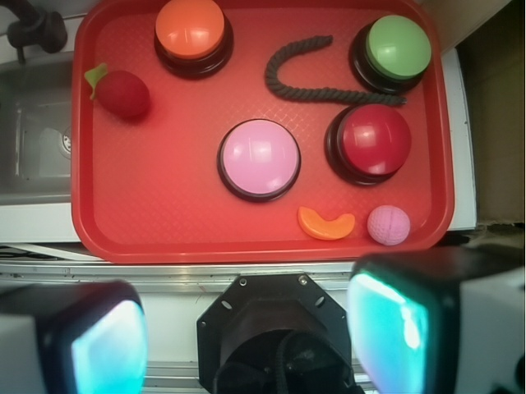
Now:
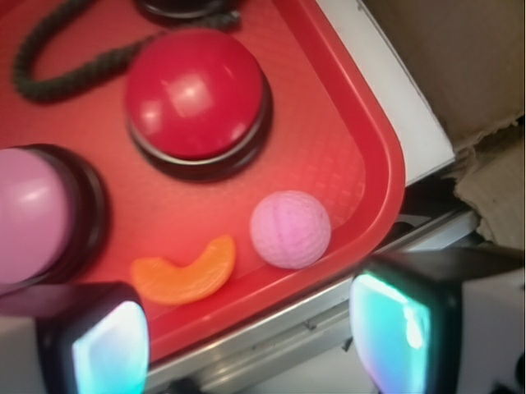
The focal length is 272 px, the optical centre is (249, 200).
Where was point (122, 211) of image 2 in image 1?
[304, 178]
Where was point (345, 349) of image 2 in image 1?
hidden
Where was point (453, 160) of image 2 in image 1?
[473, 228]
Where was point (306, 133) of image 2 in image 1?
[410, 180]
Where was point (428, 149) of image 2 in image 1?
[464, 217]
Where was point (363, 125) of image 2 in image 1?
[441, 191]
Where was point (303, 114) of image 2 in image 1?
[413, 170]
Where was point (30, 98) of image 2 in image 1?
[274, 91]
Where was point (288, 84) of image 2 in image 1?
[412, 150]
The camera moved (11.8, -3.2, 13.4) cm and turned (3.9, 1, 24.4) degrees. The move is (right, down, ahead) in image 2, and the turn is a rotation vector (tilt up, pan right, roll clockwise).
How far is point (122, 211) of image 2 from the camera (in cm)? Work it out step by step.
Same point in image 1: (304, 178)
Lens distortion: small
With the camera's turn undone = (304, 178) rotated by (-3.9, -1, -24.4) degrees = (289, 176)
Disparity in x = 289 - 122 = 167 px
Pixels from centre = 289 - 249 = 40 px
Depth = (focal length · move right - pixels from centre · move ahead) / disparity = (272 · 11.8 - 40 · 13.4) / 167 = (3209.6 - 536) / 167 = 2673.6 / 167 = 16.0 cm
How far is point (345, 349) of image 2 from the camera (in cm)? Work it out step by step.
Same point in image 1: hidden, so can't triangulate
Estimated depth ≈ 15.0 cm
